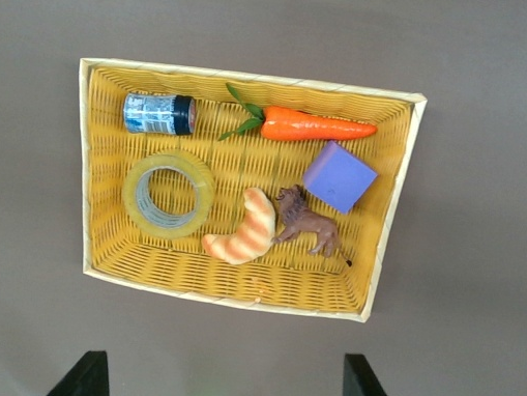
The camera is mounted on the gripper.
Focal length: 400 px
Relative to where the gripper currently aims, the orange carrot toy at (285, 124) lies 4.9 cm right and 13.3 cm up.
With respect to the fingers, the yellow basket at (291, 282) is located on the right.
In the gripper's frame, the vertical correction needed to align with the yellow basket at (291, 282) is 7.7 cm down.
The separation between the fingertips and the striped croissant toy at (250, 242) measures 37.1 cm.
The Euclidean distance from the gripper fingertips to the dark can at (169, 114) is 36.9 cm.
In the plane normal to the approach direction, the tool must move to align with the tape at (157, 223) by 11.4 cm left and 1.0 cm up.
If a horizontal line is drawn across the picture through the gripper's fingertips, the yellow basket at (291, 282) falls above it.
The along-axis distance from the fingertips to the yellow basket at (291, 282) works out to 38.9 cm.
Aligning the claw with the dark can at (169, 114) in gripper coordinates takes 8.9 cm left and 14.4 cm up.
